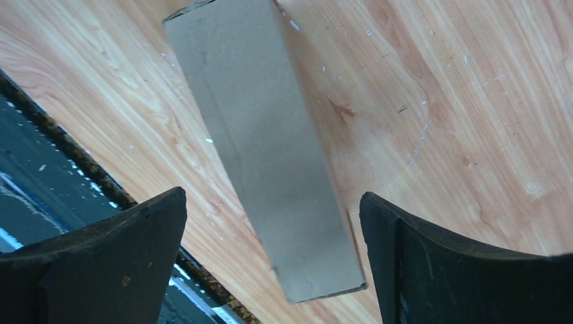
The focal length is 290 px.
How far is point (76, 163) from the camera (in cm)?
26.8
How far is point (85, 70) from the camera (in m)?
0.234
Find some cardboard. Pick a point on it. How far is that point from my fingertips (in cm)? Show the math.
Where the fingertips would meet: at (272, 195), depth ≈ 14.9 cm
Cardboard: at (223, 32), depth ≈ 13.1 cm
Ahead = object depth - fingertip depth = 13.1 - 14.9 = -1.8 cm
Right of the fingertips ≈ -2.1 cm
Down from the fingertips ≈ -7.6 cm
Distance = √(ahead² + right² + down²) = √((-1.8)² + (-2.1)² + (-7.6)²) = 8.1 cm
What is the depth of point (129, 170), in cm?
26.4
